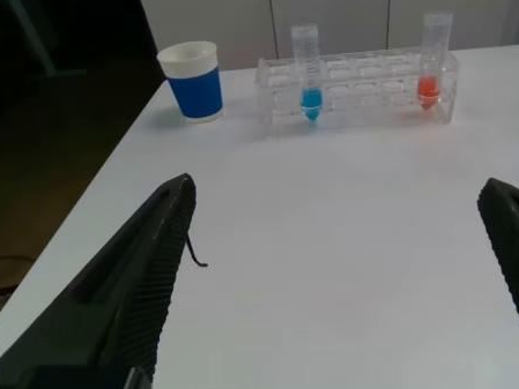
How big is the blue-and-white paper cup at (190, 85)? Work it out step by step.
True size: about 10.5 cm
Opposite edges: (186, 43), (194, 121)
Size in the image = sqrt((194 - 186)^2 + (121 - 43)^2) = 78 px
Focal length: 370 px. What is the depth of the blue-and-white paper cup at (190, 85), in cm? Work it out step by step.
Depth = focal length * true size / size in the image = 370 * 10.5 / 78 = 49.8 cm
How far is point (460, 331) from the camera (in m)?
0.258
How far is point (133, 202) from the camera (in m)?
0.399
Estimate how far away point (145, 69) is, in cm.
279.7
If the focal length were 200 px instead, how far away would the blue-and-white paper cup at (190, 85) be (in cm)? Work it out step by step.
Depth = focal length * true size / size in the image = 200 * 10.5 / 78 = 26.9 cm
